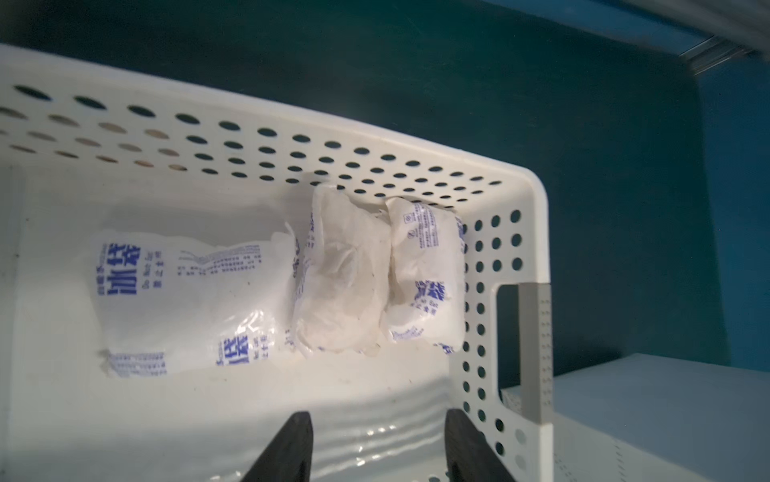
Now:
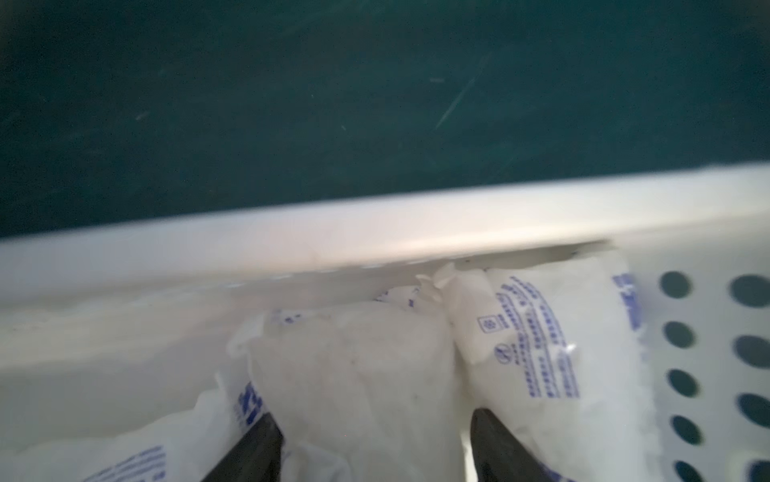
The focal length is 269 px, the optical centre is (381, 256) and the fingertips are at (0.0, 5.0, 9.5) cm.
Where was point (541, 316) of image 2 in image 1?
[429, 214]
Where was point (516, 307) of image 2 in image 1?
[420, 209]
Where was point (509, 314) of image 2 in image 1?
[417, 213]
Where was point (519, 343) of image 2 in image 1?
[418, 227]
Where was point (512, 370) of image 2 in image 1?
[414, 239]
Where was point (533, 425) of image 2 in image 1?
[420, 260]
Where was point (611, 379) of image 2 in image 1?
[453, 243]
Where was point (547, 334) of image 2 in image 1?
[430, 221]
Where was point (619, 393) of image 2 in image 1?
[456, 249]
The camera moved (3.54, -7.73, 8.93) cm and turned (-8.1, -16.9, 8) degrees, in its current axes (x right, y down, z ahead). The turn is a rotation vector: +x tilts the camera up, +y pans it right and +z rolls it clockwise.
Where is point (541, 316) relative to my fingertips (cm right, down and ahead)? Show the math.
In image 1: (429, 214)
Lens distortion: small
Without the rotation = (429, 214) rotated by (8.1, 16.9, -8) degrees = (511, 154)
Shift in y = 154 - 316 = -162 px
Pixels from centre = 154 - 256 = -102 px
Depth = (focal length * move down - pixels from centre * move ahead) / shift = (269 * (-7.73) - (-102) * 8.93) / (-162) = (-2079.37 - (-910.86)) / (-162) = -1168.51 / (-162) = 7.2 cm
Right of the camera = (x - centre x) * depth / focal length = (541 - 381) * 7.2 / 269 = 4.3 cm
Down from the camera = (y - centre y) * depth / focal length = (316 - 256) * 7.2 / 269 = 1.6 cm
Offset = (right, down, depth) - fingertips = (4.3, 1.6, 7.2) - (0.0, 5.0, 9.5) = (4.3, -3.4, -2.3) cm
Between the fingers? no
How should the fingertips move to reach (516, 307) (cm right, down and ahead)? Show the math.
In image 1: (420, 209)
Lens distortion: small
Without the rotation = (420, 209) rotated by (8.1, 16.9, -8) degrees = (499, 150)
Shift in y = 150 - 307 = -157 px
Pixels from centre = 150 - 256 = -106 px
Depth = (focal length * move down - pixels from centre * move ahead) / shift = (269 * (-7.73) - (-106) * 8.93) / (-157) = (-2079.37 - (-946.58)) / (-157) = -1132.79 / (-157) = 7.2 cm
Right of the camera = (x - centre x) * depth / focal length = (516 - 381) * 7.2 / 269 = 3.6 cm
Down from the camera = (y - centre y) * depth / focal length = (307 - 256) * 7.2 / 269 = 1.4 cm
Offset = (right, down, depth) - fingertips = (3.6, 1.4, 7.2) - (0.0, 5.0, 9.5) = (3.6, -3.6, -2.3) cm
Between the fingers? no
